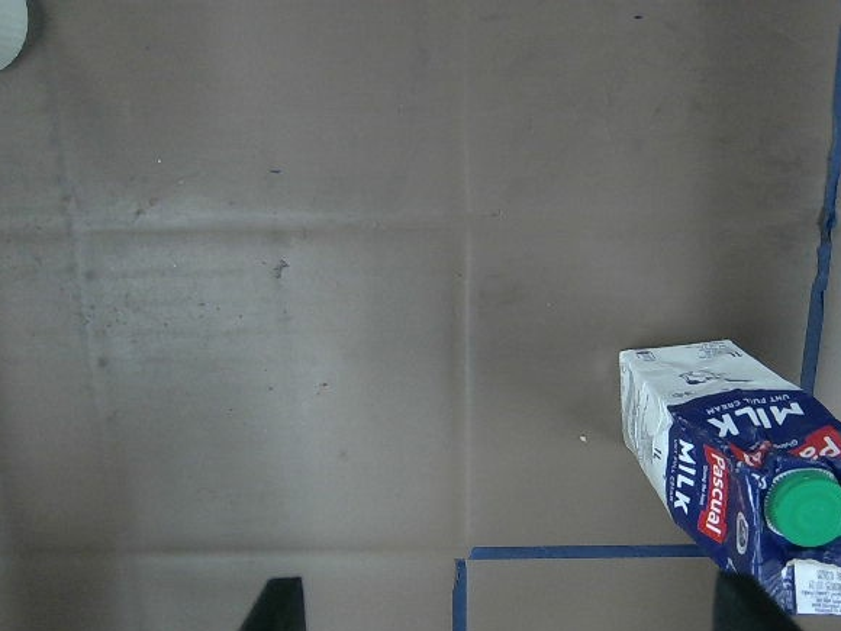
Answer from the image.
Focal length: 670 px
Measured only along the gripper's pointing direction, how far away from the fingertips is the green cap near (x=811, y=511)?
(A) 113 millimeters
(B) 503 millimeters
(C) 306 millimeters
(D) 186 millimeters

(A) 113 millimeters

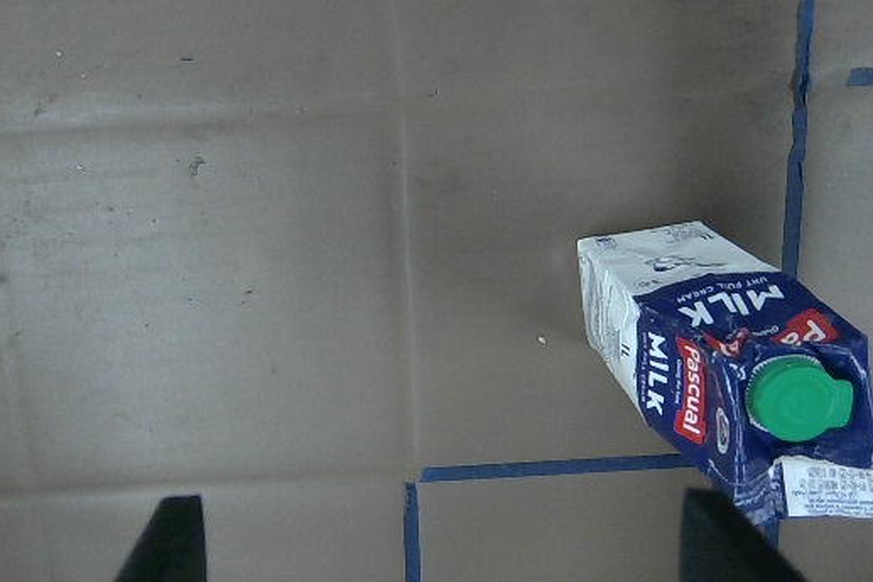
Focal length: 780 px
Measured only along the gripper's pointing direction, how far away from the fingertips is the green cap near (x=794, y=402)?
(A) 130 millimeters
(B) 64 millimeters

(A) 130 millimeters

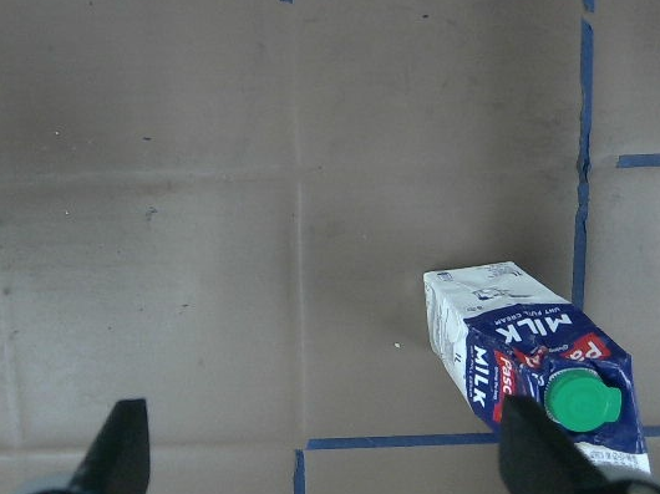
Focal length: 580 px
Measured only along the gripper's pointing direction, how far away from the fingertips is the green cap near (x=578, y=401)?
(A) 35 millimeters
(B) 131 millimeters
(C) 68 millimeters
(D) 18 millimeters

(B) 131 millimeters

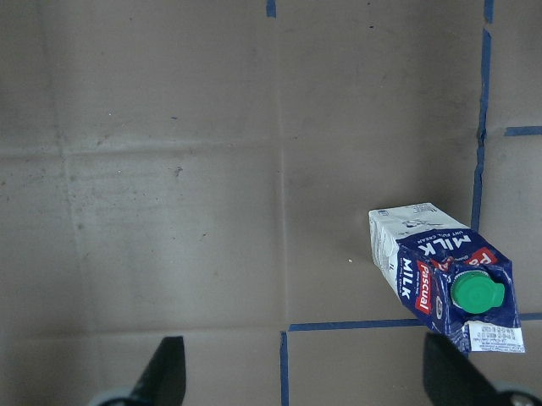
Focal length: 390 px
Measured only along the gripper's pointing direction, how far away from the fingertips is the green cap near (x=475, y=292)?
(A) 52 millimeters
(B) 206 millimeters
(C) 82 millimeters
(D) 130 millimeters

(D) 130 millimeters

